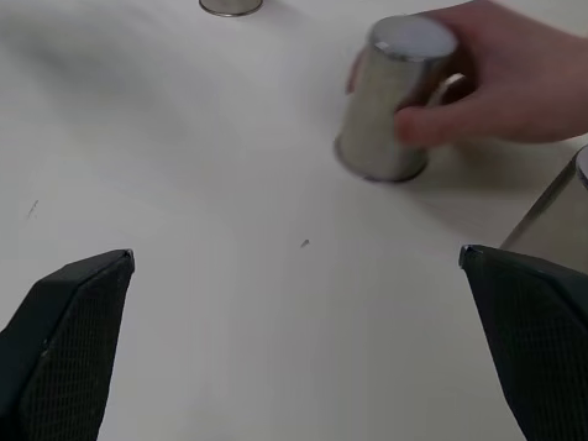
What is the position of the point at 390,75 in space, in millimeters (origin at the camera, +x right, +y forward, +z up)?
(50, 257, 75)

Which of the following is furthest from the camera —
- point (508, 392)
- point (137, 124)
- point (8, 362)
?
point (137, 124)

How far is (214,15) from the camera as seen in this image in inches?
16.44

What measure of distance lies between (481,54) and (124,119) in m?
0.218

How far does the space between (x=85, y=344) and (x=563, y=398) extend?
7.2 centimetres

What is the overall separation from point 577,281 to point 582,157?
0.143m

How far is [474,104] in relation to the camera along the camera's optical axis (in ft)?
0.810

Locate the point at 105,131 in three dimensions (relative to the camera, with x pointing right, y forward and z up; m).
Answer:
(-0.123, 0.308, 0.058)

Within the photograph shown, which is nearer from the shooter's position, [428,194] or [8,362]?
[8,362]

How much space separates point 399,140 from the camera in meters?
0.274

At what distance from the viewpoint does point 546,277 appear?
8.1 cm

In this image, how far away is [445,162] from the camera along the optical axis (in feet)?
1.035

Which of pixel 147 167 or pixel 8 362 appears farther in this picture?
pixel 147 167

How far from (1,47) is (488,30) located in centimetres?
34.8

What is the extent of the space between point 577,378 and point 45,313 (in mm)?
76

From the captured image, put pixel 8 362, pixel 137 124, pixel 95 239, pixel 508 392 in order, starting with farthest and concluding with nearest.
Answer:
pixel 137 124 → pixel 95 239 → pixel 508 392 → pixel 8 362

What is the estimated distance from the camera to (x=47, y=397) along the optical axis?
59 mm

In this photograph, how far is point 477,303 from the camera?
103 millimetres

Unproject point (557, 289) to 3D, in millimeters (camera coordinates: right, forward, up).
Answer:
(40, 78, -11)

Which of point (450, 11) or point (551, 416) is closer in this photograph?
point (551, 416)

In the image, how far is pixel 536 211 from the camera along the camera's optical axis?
22.4cm

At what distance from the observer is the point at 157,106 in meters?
0.329
